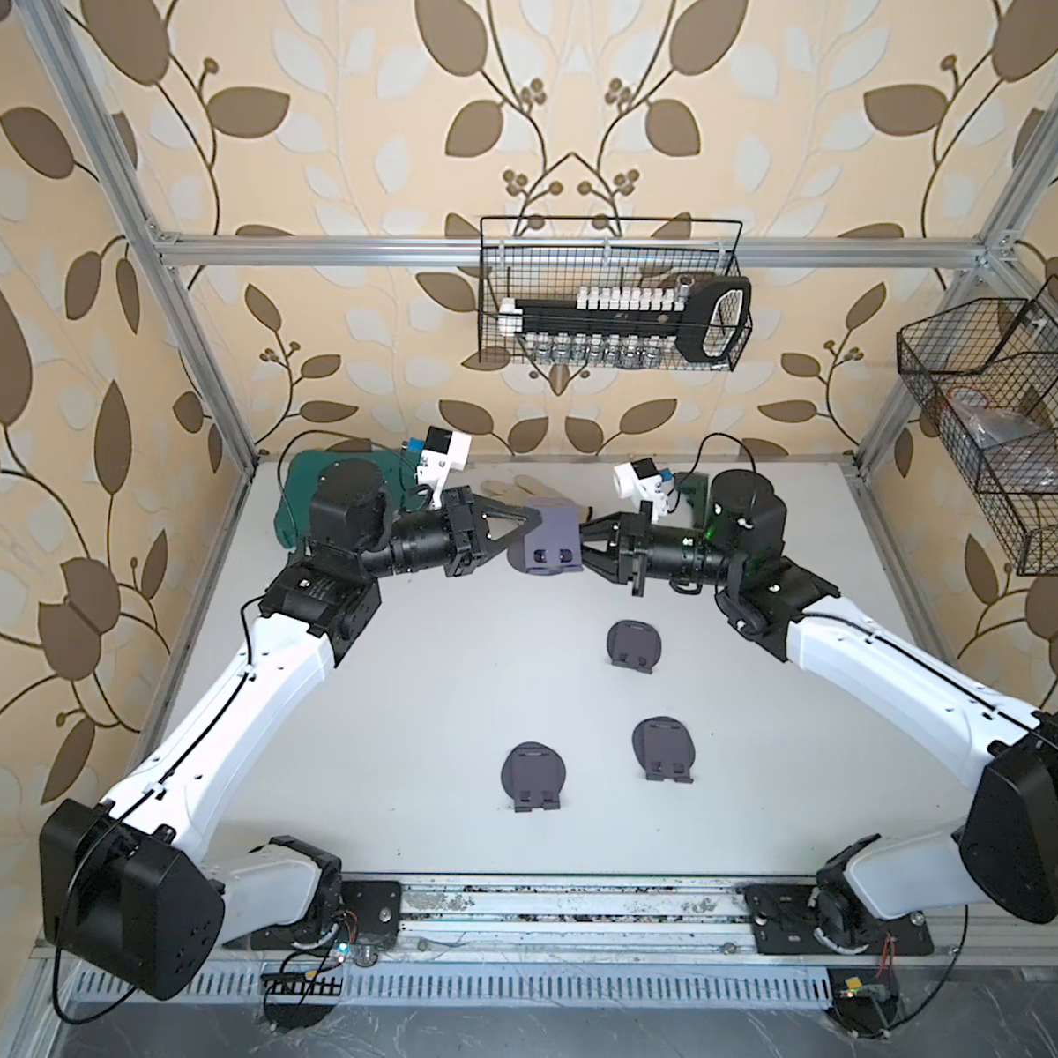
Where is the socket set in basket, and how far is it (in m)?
(704, 318), 0.851 m
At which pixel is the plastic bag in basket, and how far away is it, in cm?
(1020, 453), 71.3 cm
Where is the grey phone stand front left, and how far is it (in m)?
(532, 775), 0.855 m
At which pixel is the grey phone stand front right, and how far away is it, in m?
(662, 746), 0.880 m
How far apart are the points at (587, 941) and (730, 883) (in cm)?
18.6
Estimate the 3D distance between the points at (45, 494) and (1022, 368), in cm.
122.2
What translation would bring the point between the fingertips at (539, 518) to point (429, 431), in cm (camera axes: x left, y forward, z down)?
11.1, -0.8, -8.9
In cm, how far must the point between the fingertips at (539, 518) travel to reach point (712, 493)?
17.3
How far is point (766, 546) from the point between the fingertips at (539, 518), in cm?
22.1
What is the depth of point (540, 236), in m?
0.927
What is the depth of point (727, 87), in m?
0.783
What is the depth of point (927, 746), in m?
0.491
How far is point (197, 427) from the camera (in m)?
1.113
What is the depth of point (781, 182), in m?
0.870
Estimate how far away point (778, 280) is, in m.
0.985
